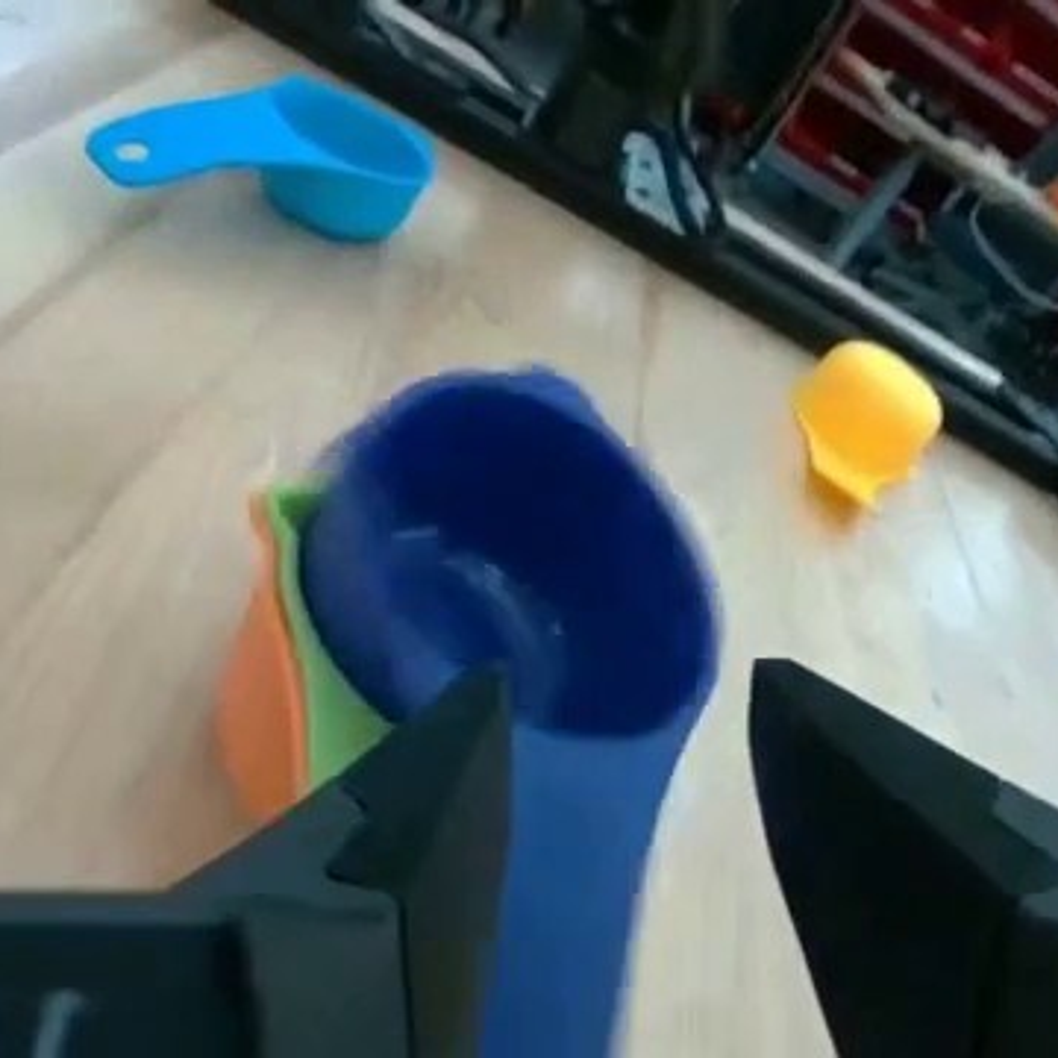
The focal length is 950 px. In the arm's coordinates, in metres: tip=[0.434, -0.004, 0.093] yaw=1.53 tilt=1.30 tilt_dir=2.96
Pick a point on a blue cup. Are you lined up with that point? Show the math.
Blue cup: at (339, 157)
Spot straight below the gripper: (322, 1049)
Offset right in the image ≈ -0.064 m
Offset up in the image ≈ 0.296 m
Image right, in the arm's axes = (cos(yaw), sin(yaw)) = (cos(1.53), sin(1.53)) = (0.041, 0.999)
Image up, in the arm's axes = (-sin(yaw), cos(yaw)) = (-0.999, 0.041)
Move = offset right × image right + offset up × image up = -0.064 × (0.041, 0.999) + 0.296 × (-0.999, 0.041) = (-0.298, -0.052) m
New position = tip + move = (0.434, -0.004) + (-0.298, -0.052) = (0.136, -0.056) m
Distance to move = √((-0.298)² + (-0.052)²) = 0.303 m
Lined up (within 0.02 m)? 0.303 ≥ 0.02, so no
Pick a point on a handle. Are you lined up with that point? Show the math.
Handle: at (174, 142)
Spot straight below the gripper: (322, 1049)
Offset right in the image ≈ -0.110 m
Offset up in the image ≈ 0.235 m
Image right, in the arm's axes = (cos(yaw), sin(yaw)) = (cos(1.53), sin(1.53)) = (0.041, 0.999)
Image up, in the arm's axes = (-sin(yaw), cos(yaw)) = (-0.999, 0.041)
Move = offset right × image right + offset up × image up = -0.110 × (0.041, 0.999) + 0.235 × (-0.999, 0.041) = (-0.239, -0.100) m
New position = tip + move = (0.434, -0.004) + (-0.239, -0.100) = (0.195, -0.104) m
Distance to move = √((-0.239)² + (-0.100)²) = 0.259 m
Lined up (within 0.02 m)? 0.259 ≥ 0.02, so no
